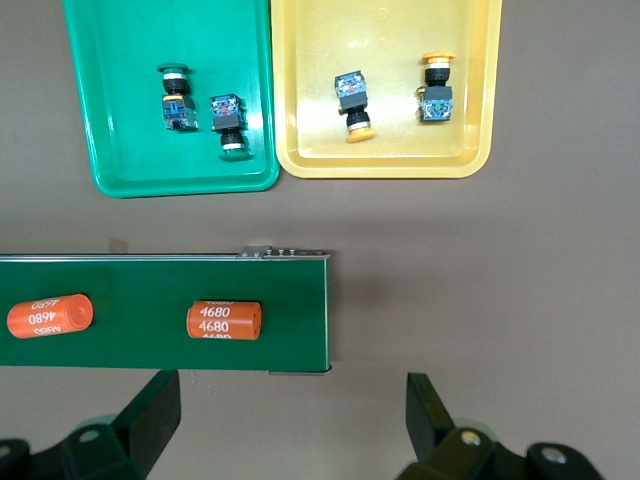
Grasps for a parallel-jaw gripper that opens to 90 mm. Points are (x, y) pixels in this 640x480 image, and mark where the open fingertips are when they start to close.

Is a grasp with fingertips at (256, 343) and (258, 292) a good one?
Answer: Yes

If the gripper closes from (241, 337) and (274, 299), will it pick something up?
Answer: No

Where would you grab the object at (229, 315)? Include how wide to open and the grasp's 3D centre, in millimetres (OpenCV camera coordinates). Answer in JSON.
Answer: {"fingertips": [[220, 347], [224, 285]], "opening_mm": 84, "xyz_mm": [-126, 94, 488]}

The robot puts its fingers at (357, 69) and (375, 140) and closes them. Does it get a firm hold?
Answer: Yes

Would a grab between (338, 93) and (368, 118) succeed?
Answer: No

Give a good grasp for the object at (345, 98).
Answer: [[332, 114], [375, 104]]

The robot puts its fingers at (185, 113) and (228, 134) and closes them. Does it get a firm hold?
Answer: No

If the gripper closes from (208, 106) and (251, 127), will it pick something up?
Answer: Yes

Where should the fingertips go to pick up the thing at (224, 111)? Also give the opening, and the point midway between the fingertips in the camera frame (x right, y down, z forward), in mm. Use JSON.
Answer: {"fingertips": [[208, 129], [252, 125]], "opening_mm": 59, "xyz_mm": [-120, -150, 505]}

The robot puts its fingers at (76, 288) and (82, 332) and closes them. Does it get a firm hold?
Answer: Yes

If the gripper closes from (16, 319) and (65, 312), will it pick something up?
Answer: No

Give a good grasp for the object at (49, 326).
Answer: [[47, 290], [60, 336]]

